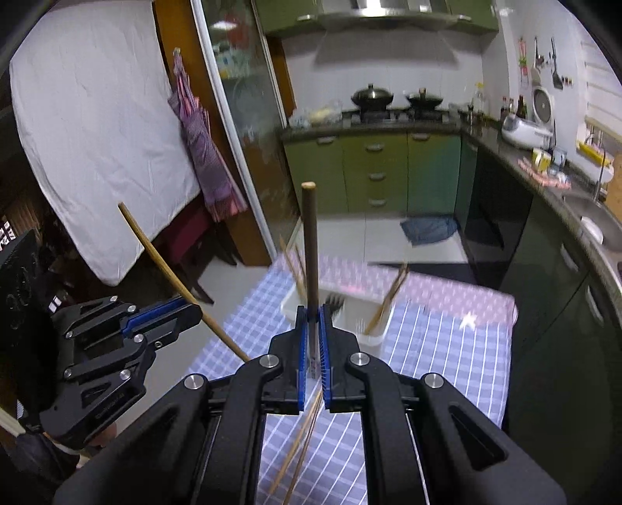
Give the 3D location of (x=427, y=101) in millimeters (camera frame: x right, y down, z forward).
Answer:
(825, -1088, 1266)

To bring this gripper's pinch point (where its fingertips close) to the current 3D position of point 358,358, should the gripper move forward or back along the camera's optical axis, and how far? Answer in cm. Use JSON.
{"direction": "back", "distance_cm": 4.8}

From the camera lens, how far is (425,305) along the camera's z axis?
0.447 m

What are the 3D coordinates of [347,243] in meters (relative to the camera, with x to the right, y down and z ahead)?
(0.287, -0.097, 1.780)

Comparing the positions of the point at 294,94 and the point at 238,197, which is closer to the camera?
the point at 238,197

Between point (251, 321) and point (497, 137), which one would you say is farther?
point (497, 137)

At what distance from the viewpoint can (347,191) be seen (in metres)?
1.776

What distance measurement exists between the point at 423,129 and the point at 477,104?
77.4 cm

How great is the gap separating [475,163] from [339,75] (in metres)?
1.284

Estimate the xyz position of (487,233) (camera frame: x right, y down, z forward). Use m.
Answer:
(1.002, -0.132, 1.075)

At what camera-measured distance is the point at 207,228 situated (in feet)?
4.989

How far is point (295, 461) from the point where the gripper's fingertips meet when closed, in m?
0.321

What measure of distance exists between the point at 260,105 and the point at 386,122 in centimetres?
84.8

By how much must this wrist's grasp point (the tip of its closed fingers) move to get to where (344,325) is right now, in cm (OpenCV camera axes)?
(5.1, 6.5, 21.4)

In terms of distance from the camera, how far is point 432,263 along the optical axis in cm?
146.6

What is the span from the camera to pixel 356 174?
1650mm

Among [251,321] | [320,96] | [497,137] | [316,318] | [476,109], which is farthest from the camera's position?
[320,96]

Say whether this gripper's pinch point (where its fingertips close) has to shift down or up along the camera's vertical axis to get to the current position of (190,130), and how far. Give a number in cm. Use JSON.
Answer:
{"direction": "up", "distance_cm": 67.5}

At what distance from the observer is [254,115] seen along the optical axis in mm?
1244

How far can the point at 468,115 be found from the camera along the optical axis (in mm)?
1244

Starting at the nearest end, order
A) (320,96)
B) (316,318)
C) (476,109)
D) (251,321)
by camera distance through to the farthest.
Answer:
(316,318), (251,321), (476,109), (320,96)

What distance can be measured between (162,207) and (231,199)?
16.91 inches

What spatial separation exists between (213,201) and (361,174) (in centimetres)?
103.8

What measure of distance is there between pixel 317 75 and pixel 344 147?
79.5 centimetres

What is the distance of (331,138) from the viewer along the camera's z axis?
150.3 centimetres

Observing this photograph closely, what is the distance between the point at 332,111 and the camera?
159.1 centimetres
